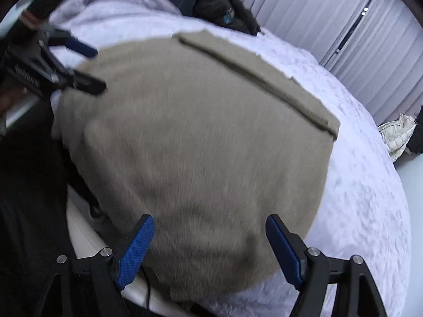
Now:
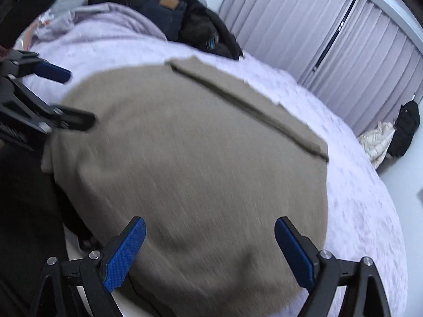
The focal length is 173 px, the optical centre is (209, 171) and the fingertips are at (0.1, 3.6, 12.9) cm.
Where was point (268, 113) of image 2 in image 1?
[277, 85]
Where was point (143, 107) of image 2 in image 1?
[148, 77]
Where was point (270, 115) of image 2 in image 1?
[279, 87]
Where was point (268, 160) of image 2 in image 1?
[270, 132]
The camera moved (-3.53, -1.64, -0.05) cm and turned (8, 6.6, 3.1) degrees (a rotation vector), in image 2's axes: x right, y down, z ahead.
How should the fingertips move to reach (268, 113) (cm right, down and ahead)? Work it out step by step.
In image 1: (277, 85)
Lens distortion: too large to triangulate
Depth ≈ 30.2 cm
Right of the camera ≈ 11.3 cm
Down from the camera ≈ -11.1 cm
From the fingertips = (right, down, depth) - fingertips = (11.3, -11.1, 30.2) - (0.1, 3.6, 12.9) = (11.2, -14.7, 17.3) cm
Is that point where the fingertips would close? no
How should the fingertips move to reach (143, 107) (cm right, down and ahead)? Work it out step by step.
In image 1: (148, 77)
Lens distortion: too large to triangulate
Depth ≈ 19.3 cm
Right of the camera ≈ -8.2 cm
Down from the camera ≈ -8.0 cm
From the fingertips = (right, down, depth) - fingertips = (-8.2, -8.0, 19.3) - (0.1, 3.6, 12.9) = (-8.3, -11.6, 6.4) cm
Is that point where the fingertips would close? no
